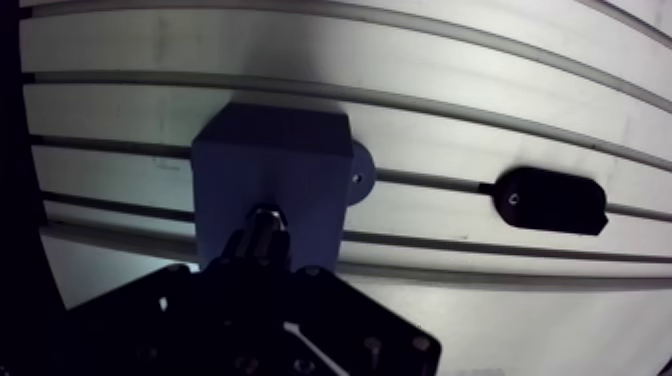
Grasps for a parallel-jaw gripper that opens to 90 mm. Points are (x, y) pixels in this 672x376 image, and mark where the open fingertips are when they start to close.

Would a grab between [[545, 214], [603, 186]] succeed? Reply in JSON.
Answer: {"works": false, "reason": "finger_hits_object"}

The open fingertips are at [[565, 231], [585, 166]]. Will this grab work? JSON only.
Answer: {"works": true}

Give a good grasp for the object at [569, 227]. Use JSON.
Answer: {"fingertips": [[548, 240], [587, 157]]}

